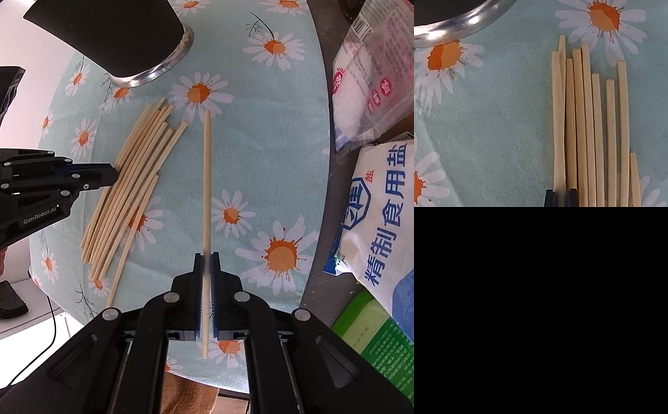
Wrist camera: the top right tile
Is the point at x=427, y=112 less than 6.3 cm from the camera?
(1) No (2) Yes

1

